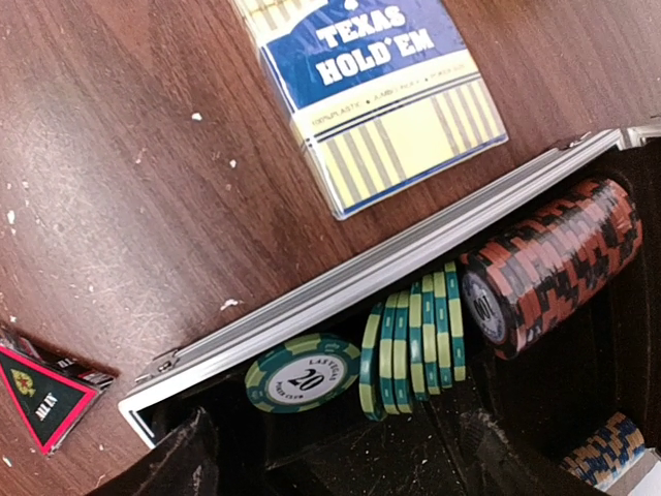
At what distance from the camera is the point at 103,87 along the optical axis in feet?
0.332

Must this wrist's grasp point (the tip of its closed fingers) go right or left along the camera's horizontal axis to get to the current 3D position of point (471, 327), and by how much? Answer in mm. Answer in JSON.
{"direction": "right", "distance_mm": 46}

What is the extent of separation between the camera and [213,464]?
87 millimetres

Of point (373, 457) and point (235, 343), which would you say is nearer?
point (235, 343)

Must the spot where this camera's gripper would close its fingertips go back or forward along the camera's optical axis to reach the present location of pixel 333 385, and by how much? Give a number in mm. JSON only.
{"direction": "forward", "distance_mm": 22}

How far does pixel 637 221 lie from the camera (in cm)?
9.5

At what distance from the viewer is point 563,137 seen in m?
0.134

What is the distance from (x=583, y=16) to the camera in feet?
0.421

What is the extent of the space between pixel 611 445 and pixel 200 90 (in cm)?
25.4

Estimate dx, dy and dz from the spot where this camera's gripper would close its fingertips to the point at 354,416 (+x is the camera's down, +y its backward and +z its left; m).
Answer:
(0.006, -0.022, -0.005)

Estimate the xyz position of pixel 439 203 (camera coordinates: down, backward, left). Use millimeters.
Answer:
(-16, -127, -39)

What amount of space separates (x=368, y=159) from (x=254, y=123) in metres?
0.043

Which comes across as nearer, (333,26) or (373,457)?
(333,26)

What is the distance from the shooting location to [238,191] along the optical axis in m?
0.115

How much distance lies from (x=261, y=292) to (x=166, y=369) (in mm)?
43

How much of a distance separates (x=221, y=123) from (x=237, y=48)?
2.9 centimetres

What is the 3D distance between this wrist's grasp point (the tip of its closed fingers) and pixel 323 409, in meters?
0.026

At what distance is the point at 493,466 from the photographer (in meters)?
0.073

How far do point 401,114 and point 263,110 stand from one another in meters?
0.047

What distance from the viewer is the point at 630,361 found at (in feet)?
0.410

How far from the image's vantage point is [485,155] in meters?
0.128

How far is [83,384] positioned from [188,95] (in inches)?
4.59

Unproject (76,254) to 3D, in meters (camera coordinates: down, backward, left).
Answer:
(0.003, -0.108, 0.098)

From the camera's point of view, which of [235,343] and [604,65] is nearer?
[235,343]

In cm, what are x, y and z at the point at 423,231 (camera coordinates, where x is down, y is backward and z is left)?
(-0.4, -10.8, -2.8)
